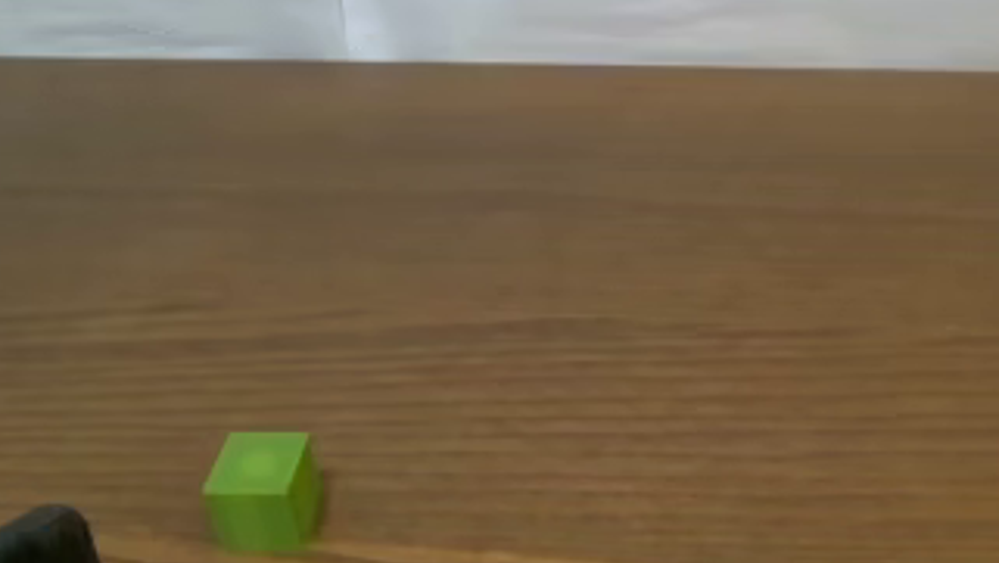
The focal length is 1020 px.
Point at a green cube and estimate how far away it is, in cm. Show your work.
Position in the image: (262, 489)
Edge pixels: (261, 433), (261, 549)
Size in the image = 549 - 433 = 116 px
True size ~ 3.5 cm
Distance = focal length * true size / size in the image = 1020 * 3.5 / 116 = 30.8 cm
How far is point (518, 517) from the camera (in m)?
0.327
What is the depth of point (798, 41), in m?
0.624
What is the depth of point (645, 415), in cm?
36.5
